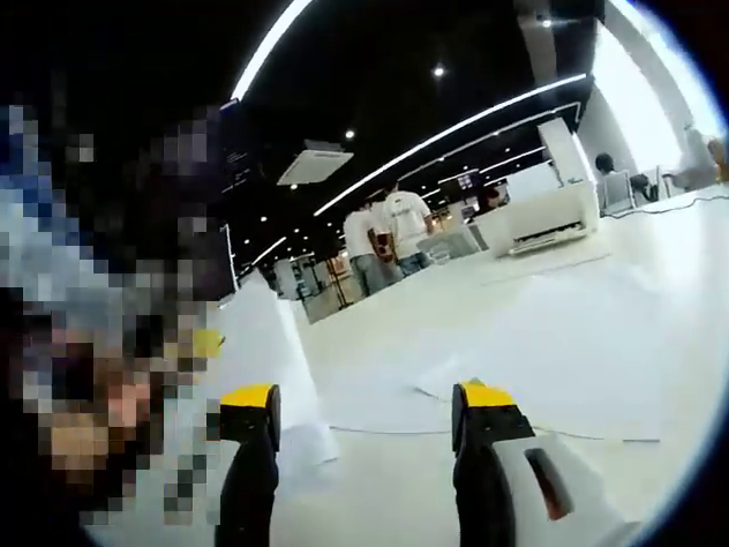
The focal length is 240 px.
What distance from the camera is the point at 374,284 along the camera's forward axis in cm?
281.9

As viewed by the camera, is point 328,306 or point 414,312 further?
point 328,306

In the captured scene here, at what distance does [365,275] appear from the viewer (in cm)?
281.3

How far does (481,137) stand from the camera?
4222mm

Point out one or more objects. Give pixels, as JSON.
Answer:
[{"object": "white table", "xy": [692, 308]}, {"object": "raised sheet", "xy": [267, 343]}]

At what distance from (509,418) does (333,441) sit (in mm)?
139

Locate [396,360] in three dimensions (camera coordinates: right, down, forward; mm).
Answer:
(38, 105, 278)

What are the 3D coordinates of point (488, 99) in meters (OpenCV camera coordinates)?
(2.031, -2.873, 2.842)

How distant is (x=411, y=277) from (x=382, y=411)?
0.854 m

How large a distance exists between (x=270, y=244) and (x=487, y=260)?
4898 millimetres

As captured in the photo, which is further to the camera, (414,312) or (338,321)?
(338,321)

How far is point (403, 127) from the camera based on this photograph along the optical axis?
3.400 meters

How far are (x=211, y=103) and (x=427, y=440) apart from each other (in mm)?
2749

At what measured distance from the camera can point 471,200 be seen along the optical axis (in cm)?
300.4

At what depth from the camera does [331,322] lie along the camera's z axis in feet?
2.141

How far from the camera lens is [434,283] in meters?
0.686

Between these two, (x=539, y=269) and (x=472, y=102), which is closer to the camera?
(x=539, y=269)

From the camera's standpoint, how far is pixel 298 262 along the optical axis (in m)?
5.035
